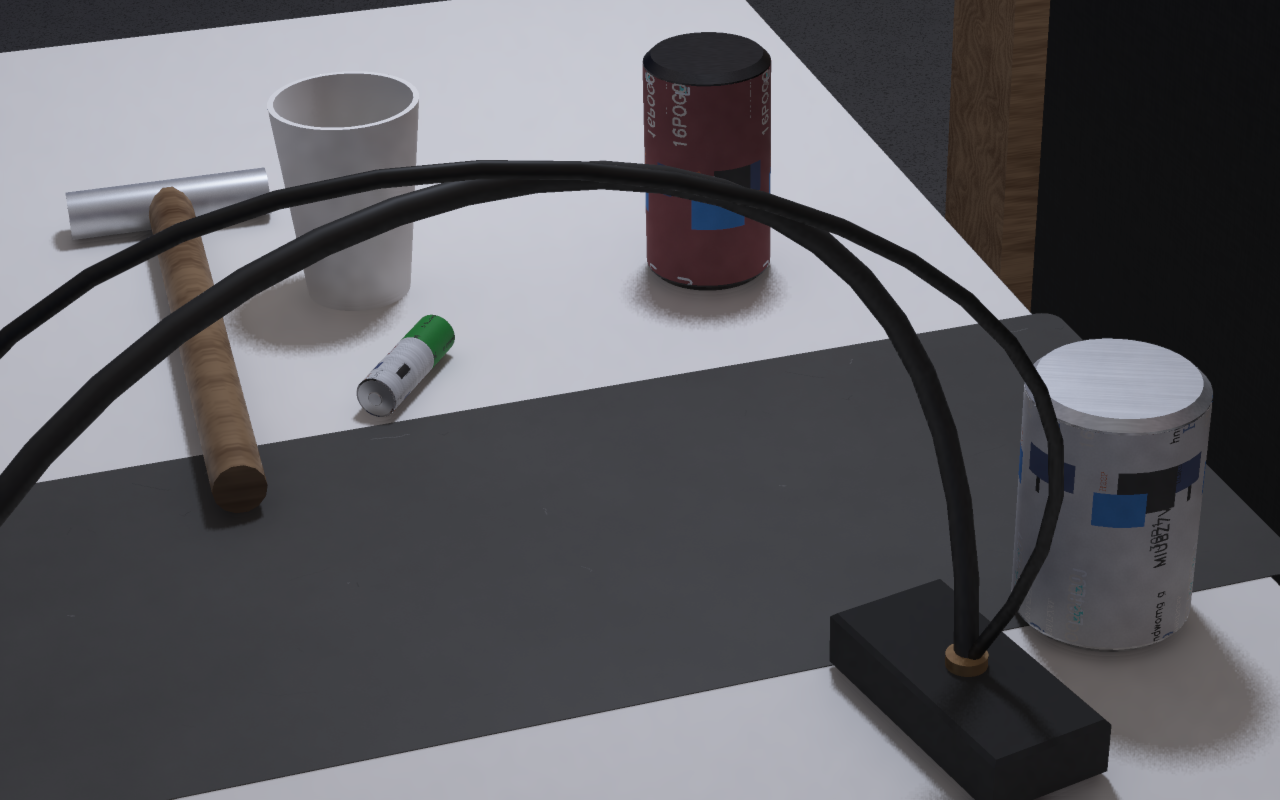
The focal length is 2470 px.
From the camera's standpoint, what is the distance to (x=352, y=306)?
1.287 meters

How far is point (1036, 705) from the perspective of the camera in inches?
36.84

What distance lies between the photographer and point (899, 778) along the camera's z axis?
942 mm

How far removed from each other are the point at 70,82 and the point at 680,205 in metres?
0.496

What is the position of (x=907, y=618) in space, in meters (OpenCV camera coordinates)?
(0.107, 0.087, 0.988)

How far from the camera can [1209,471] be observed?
44.49 inches

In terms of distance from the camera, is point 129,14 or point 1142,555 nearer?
point 1142,555

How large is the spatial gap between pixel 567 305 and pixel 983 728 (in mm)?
436

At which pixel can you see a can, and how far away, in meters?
(711,137), 1.252 meters

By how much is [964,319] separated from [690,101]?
0.179 metres

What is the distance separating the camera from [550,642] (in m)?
1.024

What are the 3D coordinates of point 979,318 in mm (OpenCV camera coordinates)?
(112, -27, 811)

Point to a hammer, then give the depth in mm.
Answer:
(181, 284), 1264 mm

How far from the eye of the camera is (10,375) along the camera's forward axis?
1.236 meters

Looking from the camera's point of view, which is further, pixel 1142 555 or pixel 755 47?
pixel 755 47

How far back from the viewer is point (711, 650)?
1.016 m

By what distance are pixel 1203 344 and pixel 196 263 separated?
723mm

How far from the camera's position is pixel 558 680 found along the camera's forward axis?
1.000 meters

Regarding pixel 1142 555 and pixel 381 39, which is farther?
pixel 381 39
